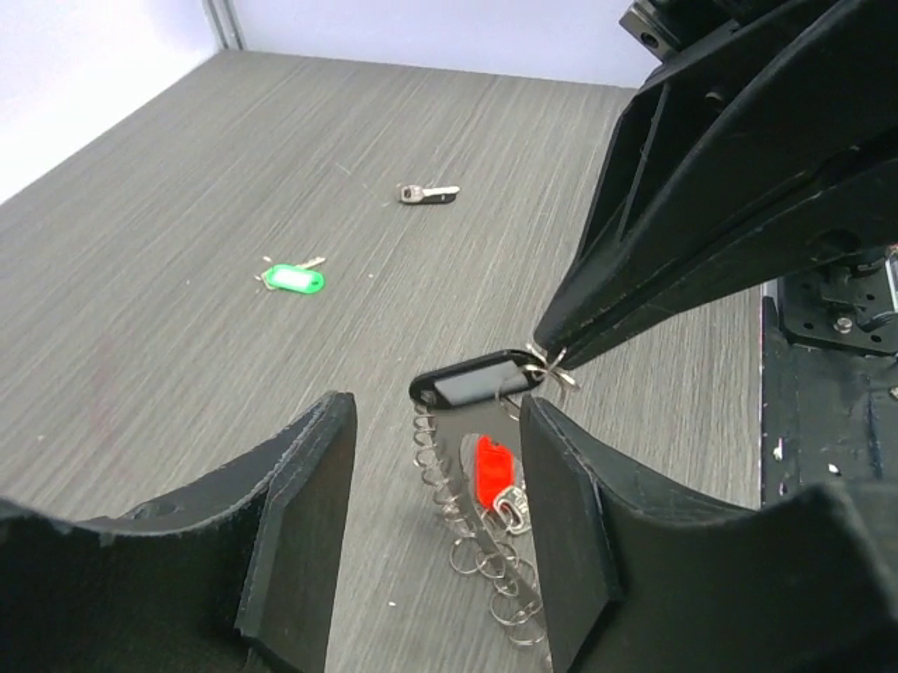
- Would the small silver key at pixel (413, 195) need a longer hook than the red key at pixel (494, 468) to pull it in to the camera?
- Yes
- If the camera's near clipping plane were pushed steadily outward, which of the red key at pixel (494, 468) or the small silver key at pixel (413, 195) would get clipped first?
- The red key
